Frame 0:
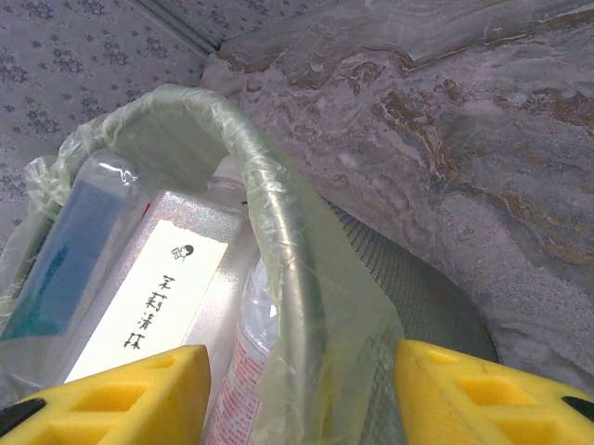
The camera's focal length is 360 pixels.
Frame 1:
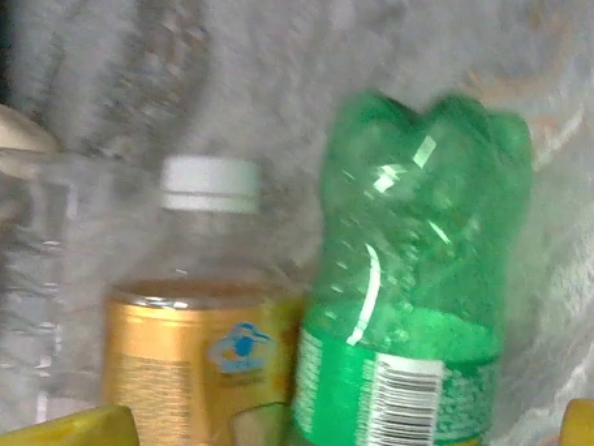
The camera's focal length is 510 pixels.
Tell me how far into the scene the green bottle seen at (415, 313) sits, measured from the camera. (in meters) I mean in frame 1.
I'd say 0.129 metres.
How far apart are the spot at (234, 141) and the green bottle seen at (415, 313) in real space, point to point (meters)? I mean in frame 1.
Close to 0.111 metres.
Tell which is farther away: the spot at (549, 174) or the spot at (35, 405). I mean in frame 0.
The spot at (549, 174) is deeper.
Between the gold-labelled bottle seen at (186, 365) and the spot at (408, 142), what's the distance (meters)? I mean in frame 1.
Approximately 0.086 metres.
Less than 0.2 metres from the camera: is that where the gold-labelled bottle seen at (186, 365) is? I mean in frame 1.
yep
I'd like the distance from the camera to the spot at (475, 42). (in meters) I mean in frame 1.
I'd say 0.174 metres.
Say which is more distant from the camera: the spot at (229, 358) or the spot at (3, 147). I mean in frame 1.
The spot at (3, 147) sits farther back.
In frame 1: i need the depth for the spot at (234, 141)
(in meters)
Maybe 0.207 metres.
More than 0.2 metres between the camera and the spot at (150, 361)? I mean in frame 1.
nope
